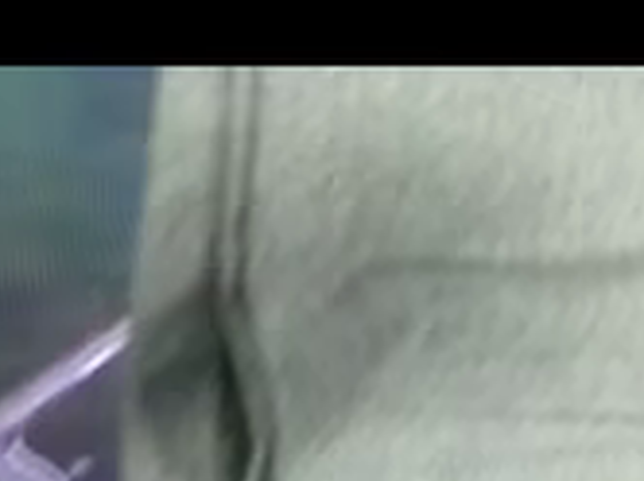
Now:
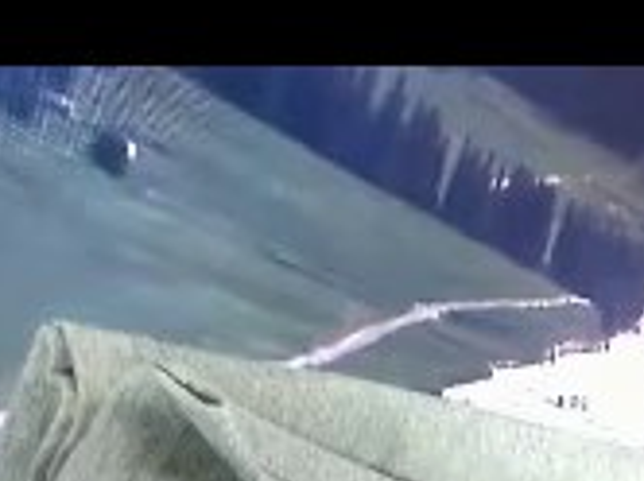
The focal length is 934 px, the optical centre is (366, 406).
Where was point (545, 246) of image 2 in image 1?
out of view
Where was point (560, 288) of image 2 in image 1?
out of view
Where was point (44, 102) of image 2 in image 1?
out of view
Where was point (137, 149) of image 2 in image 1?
out of view
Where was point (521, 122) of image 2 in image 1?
out of view
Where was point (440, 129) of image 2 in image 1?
out of view
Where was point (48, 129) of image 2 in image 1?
out of view
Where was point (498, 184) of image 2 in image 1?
out of view
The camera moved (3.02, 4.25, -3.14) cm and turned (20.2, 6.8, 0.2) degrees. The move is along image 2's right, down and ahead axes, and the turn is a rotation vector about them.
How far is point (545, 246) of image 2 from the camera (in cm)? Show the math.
Match in image 1: out of view, so can't triangulate
Estimated depth: about 32.0 cm
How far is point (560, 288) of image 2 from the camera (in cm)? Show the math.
Match in image 1: out of view, so can't triangulate
Estimated depth: about 32.6 cm
